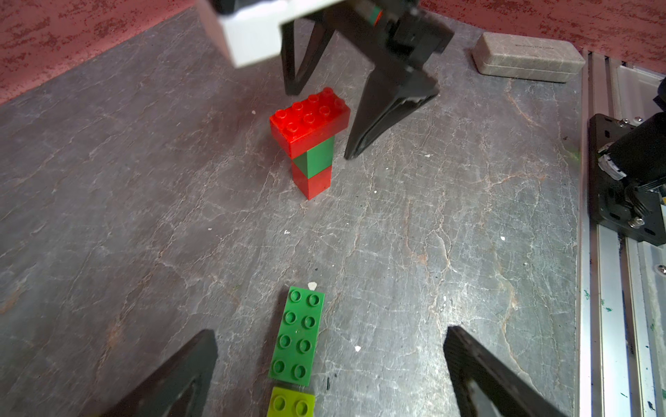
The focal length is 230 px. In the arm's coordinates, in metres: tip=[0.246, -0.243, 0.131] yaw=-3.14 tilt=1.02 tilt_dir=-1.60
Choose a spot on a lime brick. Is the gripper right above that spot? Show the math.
Lime brick: at (291, 402)
Going straight down, the gripper lands at: (324, 350)
Offset right in the picture ≈ -0.023 m
Offset up in the picture ≈ -0.031 m
Picture right, in the arm's axes = (cos(yaw), sin(yaw)) = (cos(-3.14), sin(-3.14)) = (-1.000, -0.002)
Picture up, in the arm's axes = (-sin(yaw), cos(yaw)) = (0.002, -1.000)
Move = offset right · picture right + offset up · picture up = -0.023 · (-1.000, -0.002) + (-0.031) · (0.002, -1.000) = (0.023, 0.031) m
New position = tip + move = (0.246, -0.243) + (0.023, 0.031) = (0.269, -0.212) m
Length of the move = √(0.023² + 0.031²) = 0.039 m
Lined up (within 0.02 m)? 0.039 ≥ 0.02, so no
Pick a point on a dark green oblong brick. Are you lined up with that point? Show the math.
Dark green oblong brick: at (297, 335)
Going straight down, the gripper lands at: (324, 350)
Offset right in the picture ≈ -0.022 m
Offset up in the picture ≈ 0.009 m
Picture right, in the arm's axes = (cos(yaw), sin(yaw)) = (cos(-3.14), sin(-3.14)) = (-1.000, -0.002)
Picture up, in the arm's axes = (-sin(yaw), cos(yaw)) = (0.002, -1.000)
Move = offset right · picture right + offset up · picture up = -0.022 · (-1.000, -0.002) + 0.009 · (0.002, -1.000) = (0.022, -0.009) m
New position = tip + move = (0.246, -0.243) + (0.022, -0.009) = (0.268, -0.252) m
Length of the move = √(0.022² + (-0.009)²) = 0.024 m
Lined up (within 0.02 m)? 0.024 ≥ 0.02, so no
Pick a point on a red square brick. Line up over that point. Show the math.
Red square brick: at (312, 182)
Going straight down, the gripper lands at: (324, 350)
Offset right in the picture ≈ -0.015 m
Offset up in the picture ≈ 0.144 m
Picture right, in the arm's axes = (cos(yaw), sin(yaw)) = (cos(-3.14), sin(-3.14)) = (-1.000, -0.002)
Picture up, in the arm's axes = (-sin(yaw), cos(yaw)) = (0.002, -1.000)
Move = offset right · picture right + offset up · picture up = -0.015 · (-1.000, -0.002) + 0.144 · (0.002, -1.000) = (0.015, -0.144) m
New position = tip + move = (0.246, -0.243) + (0.015, -0.144) = (0.261, -0.387) m
Length of the move = √(0.015² + (-0.144)²) = 0.145 m
Lined up before the move (within 0.02 m)? 0.145 ≥ 0.02, so no
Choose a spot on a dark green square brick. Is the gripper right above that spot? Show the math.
Dark green square brick: at (316, 155)
Going straight down, the gripper lands at: (324, 350)
Offset right in the picture ≈ -0.010 m
Offset up in the picture ≈ 0.147 m
Picture right, in the arm's axes = (cos(yaw), sin(yaw)) = (cos(-3.14), sin(-3.14)) = (-1.000, -0.002)
Picture up, in the arm's axes = (-sin(yaw), cos(yaw)) = (0.002, -1.000)
Move = offset right · picture right + offset up · picture up = -0.010 · (-1.000, -0.002) + 0.147 · (0.002, -1.000) = (0.010, -0.147) m
New position = tip + move = (0.246, -0.243) + (0.010, -0.147) = (0.256, -0.390) m
Length of the move = √(0.010² + (-0.147)²) = 0.147 m
Lined up (within 0.02 m)? 0.147 ≥ 0.02, so no
